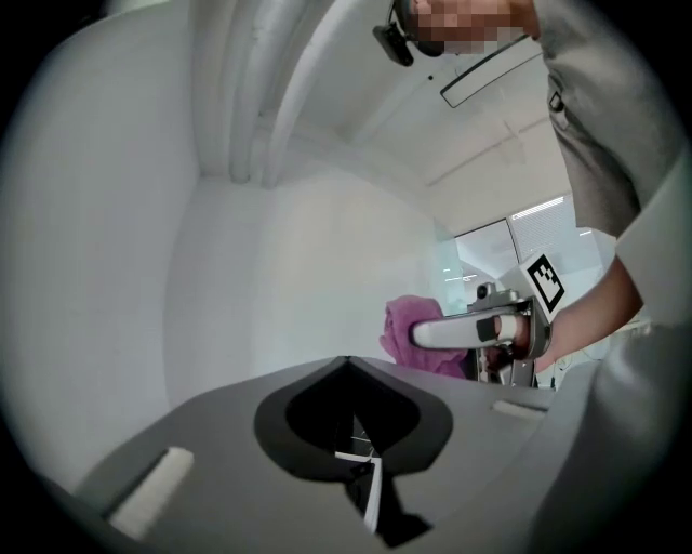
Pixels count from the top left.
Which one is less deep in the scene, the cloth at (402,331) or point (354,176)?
The cloth at (402,331).
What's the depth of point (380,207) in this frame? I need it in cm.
160.5cm.
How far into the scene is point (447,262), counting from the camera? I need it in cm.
221.2cm.
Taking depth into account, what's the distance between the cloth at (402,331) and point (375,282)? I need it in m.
1.211m.
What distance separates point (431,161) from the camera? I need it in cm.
201.9cm.
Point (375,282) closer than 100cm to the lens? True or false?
False.
